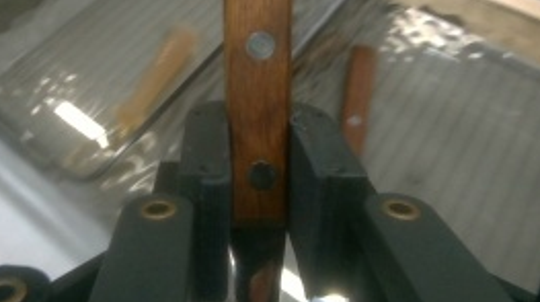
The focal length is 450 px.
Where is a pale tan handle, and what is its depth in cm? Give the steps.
Position in the image: (165, 68)
Edges: (120, 131), (192, 28)
Span in the image = √((192 − 120)² + (131 − 28)²) = 126 px
True span ≈ 8.6 cm
Depth = focal length × true span ÷ span in the image = 450 × 8.6 ÷ 126 = 30.7 cm
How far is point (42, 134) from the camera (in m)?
0.276
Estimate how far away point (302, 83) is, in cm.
24.1
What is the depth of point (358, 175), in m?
0.072
